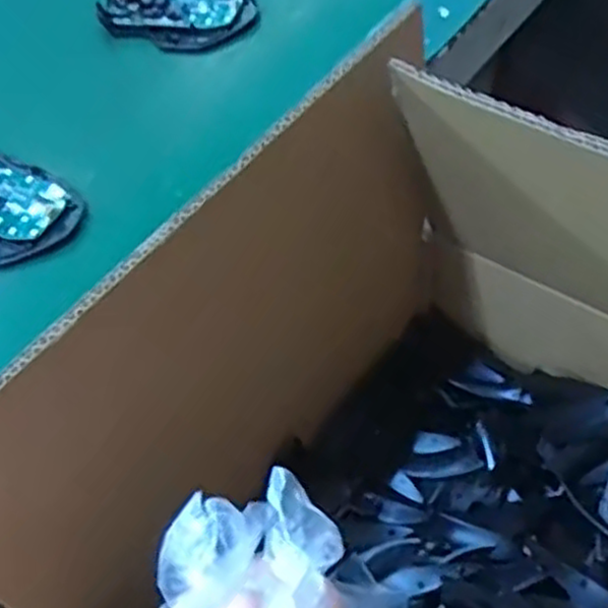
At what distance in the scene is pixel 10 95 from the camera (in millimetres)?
782

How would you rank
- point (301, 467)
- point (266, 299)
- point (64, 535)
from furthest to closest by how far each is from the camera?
point (301, 467)
point (266, 299)
point (64, 535)

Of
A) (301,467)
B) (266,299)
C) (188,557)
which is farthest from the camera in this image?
(301,467)

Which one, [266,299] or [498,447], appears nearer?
[266,299]

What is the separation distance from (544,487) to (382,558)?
129mm

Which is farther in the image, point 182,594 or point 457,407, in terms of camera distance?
point 457,407

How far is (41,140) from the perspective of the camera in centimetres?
82.5

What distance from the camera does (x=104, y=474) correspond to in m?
0.384

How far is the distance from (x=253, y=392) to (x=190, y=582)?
0.628ft

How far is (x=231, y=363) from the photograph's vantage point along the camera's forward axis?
16.94 inches

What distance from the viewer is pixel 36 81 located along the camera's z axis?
2.655 ft

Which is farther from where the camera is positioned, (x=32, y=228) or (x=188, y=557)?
(x=32, y=228)

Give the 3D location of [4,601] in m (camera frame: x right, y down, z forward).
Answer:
(-0.150, 0.149, 0.363)

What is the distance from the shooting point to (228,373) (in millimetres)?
433

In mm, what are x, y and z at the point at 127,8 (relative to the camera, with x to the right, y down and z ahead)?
(-123, -206, 530)

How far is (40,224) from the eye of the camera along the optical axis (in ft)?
1.409

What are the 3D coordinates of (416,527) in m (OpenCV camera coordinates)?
(0.076, 0.151, 0.498)

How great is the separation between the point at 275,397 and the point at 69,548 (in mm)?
154

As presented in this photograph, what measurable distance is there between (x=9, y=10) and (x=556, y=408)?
634 mm

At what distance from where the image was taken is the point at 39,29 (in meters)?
0.791

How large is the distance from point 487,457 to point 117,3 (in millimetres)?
410

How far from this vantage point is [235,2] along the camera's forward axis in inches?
21.11

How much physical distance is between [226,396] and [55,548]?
0.414ft
